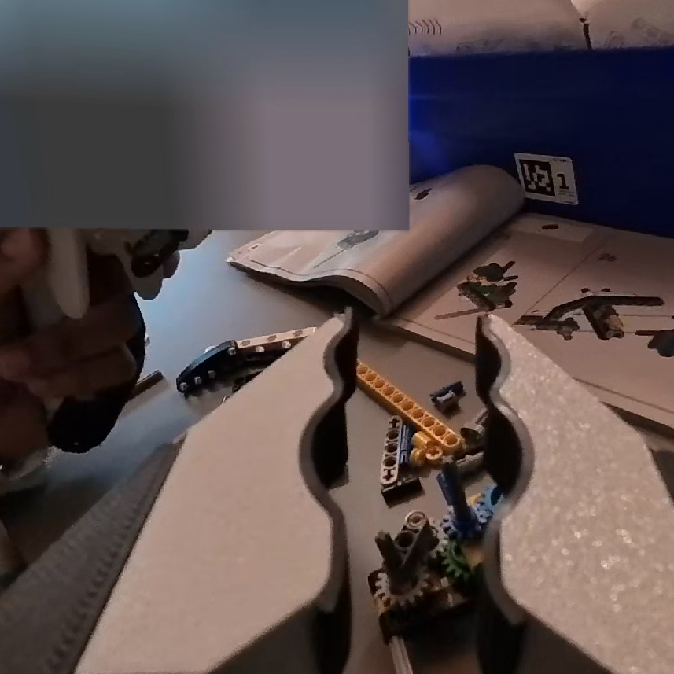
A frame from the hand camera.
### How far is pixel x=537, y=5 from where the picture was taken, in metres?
About 0.29 m

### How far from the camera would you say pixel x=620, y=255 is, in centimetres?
About 32 cm

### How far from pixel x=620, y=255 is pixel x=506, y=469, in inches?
About 10 in

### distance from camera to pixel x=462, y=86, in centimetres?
About 37 cm

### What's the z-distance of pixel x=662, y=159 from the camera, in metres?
About 0.30 m

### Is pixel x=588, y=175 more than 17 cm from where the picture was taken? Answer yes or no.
Yes

